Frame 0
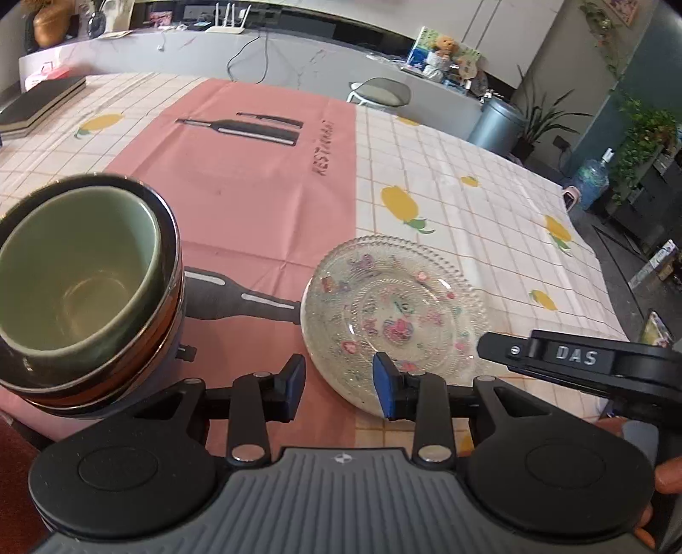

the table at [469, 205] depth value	41.2 cm.
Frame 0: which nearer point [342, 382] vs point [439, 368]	Point [342, 382].
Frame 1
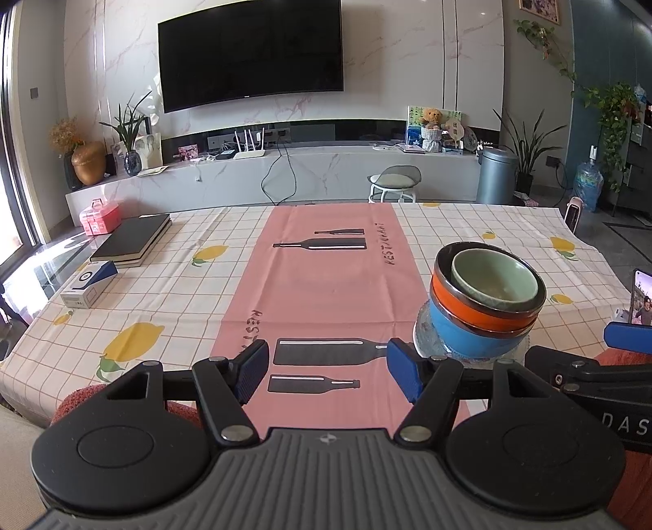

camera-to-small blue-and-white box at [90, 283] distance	41.4 cm.
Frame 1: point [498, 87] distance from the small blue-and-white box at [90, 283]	238.6 cm.
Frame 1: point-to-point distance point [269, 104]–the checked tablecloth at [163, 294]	173.6 cm.
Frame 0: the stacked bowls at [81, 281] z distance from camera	13.8 cm.
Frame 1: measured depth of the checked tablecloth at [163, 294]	43.2 cm.
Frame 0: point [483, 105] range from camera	141.5 cm.
